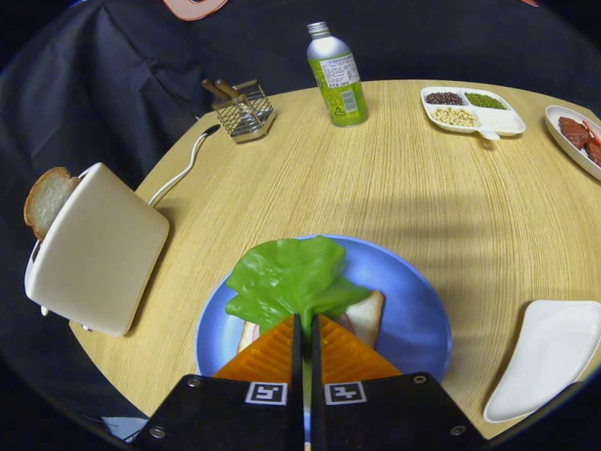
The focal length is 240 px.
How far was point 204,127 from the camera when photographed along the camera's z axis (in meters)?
0.593

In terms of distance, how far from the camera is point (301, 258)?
17.4 centimetres

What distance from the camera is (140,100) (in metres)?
0.669

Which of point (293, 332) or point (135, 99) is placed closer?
point (293, 332)

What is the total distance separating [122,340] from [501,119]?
26.16 inches

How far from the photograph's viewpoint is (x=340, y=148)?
32.2 cm

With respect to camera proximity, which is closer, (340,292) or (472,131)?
(340,292)

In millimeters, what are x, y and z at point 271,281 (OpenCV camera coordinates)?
(-21, 46, 170)

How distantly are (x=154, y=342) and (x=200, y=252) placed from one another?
0.154 m

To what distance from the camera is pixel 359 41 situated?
0.391m

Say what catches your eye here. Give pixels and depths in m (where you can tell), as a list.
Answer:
- round wooden table (420, 189): 0.235 m
- leafy greens (290, 279): 0.165 m
- wire holder (247, 113)
- blue plate (412, 300): 0.156 m
- cream toaster (96, 252)
- white tray (550, 363)

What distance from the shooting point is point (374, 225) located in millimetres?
231

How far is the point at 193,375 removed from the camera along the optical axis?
0.221ft

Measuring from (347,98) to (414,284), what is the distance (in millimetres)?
291

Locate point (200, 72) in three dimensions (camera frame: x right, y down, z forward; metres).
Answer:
(-0.377, -0.649, 0.677)

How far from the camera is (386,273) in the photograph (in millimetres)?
177

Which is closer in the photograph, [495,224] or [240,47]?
[495,224]

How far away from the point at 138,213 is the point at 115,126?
0.754 meters
